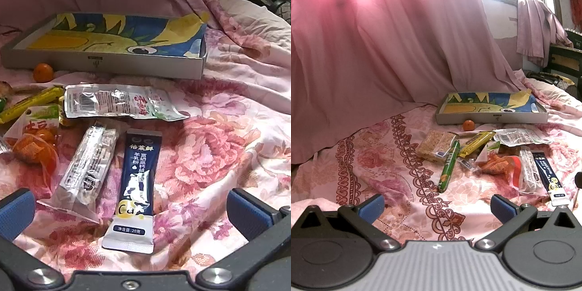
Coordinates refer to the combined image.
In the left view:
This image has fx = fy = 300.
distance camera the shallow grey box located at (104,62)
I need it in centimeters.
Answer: 44cm.
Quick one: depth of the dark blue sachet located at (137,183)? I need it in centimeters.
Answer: 31cm.
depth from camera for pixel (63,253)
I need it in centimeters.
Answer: 25cm.
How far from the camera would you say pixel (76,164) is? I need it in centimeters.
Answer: 30cm.
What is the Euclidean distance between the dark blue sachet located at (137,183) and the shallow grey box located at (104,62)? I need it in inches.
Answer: 9in.
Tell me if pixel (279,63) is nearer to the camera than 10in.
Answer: No.
